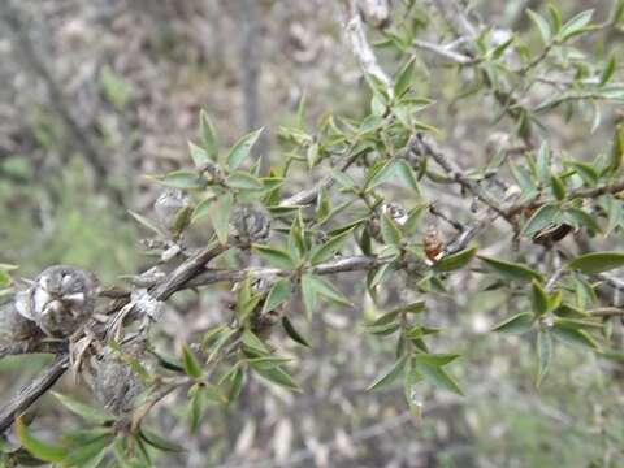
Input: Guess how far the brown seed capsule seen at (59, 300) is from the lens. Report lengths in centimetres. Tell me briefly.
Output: About 9.8 centimeters from the camera.
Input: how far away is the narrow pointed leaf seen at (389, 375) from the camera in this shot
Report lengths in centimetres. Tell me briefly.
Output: It's roughly 10.7 centimeters from the lens.
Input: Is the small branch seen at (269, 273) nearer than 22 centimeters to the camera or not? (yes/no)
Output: Yes
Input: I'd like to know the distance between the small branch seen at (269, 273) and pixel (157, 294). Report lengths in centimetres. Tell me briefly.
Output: 1.3 centimeters
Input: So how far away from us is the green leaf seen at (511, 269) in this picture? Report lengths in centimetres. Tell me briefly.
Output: I'd estimate 10.2 centimeters.
